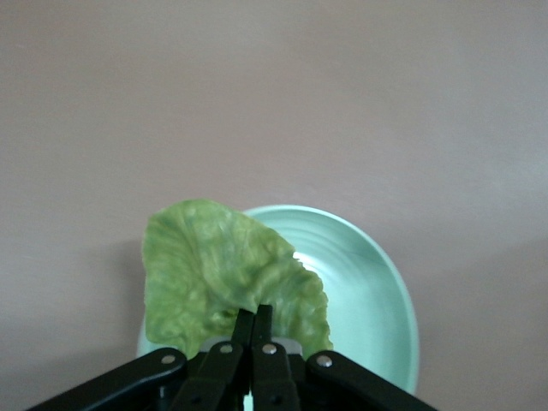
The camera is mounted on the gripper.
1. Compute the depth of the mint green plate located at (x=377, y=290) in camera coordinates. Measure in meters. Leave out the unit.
0.259
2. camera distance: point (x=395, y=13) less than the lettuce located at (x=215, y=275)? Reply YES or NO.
NO
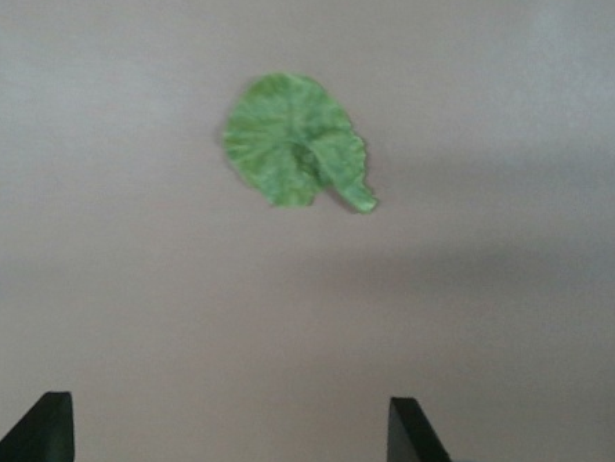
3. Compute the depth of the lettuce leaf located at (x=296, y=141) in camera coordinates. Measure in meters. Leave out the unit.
0.461
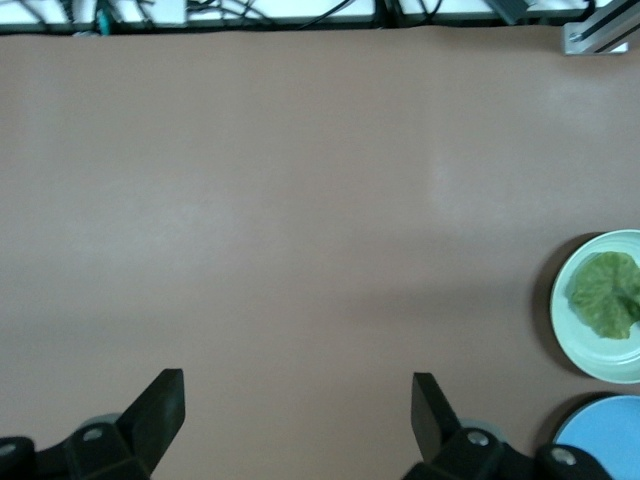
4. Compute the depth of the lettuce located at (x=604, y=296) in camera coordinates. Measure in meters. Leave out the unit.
0.497
